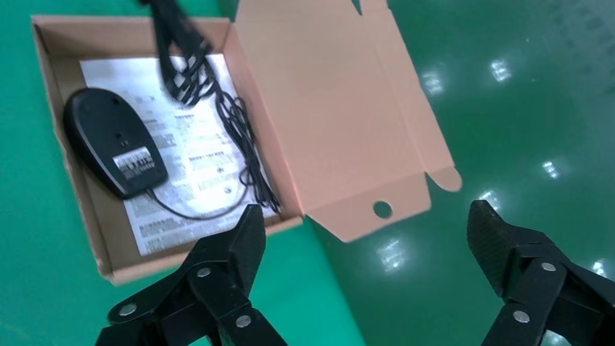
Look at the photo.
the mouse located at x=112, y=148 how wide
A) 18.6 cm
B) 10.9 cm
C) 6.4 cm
C
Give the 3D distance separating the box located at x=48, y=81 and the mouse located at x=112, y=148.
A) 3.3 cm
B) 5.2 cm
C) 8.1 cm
C
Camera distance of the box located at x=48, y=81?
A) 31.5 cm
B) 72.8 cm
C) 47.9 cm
A
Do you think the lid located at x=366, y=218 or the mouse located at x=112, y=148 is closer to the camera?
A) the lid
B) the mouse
B
